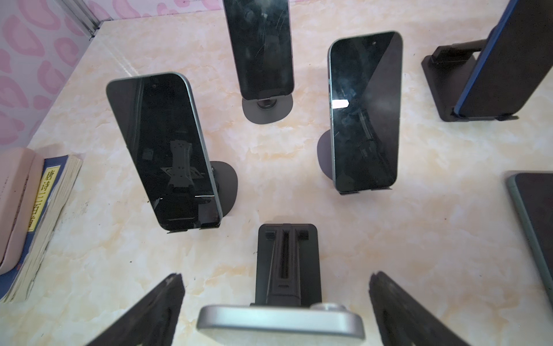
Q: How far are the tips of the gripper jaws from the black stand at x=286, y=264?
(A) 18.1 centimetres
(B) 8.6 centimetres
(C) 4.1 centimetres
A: B
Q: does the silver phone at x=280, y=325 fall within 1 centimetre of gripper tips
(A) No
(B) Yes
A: A
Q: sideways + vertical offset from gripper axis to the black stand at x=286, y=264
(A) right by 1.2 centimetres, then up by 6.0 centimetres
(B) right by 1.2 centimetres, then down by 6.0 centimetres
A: B
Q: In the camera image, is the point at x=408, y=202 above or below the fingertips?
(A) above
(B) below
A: A
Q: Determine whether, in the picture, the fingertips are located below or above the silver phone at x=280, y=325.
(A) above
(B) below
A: A
